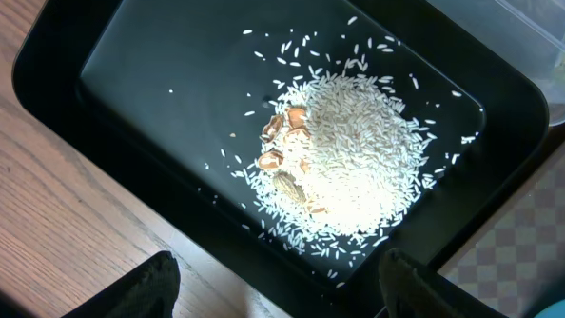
> Between point (x=104, y=277) and point (x=460, y=100), which is at greater depth? Reply in plain English.
Point (x=104, y=277) is further.
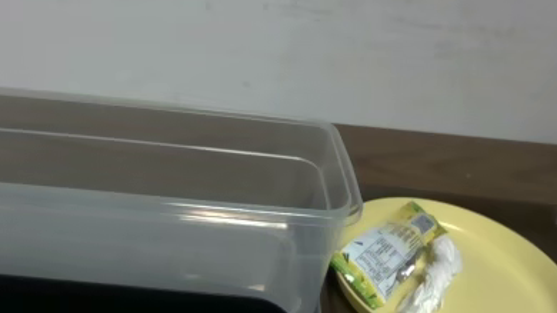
> Between point (x=260, y=229) and point (x=540, y=179), which is at greater depth? Reply in plain English.
Point (x=540, y=179) is further.
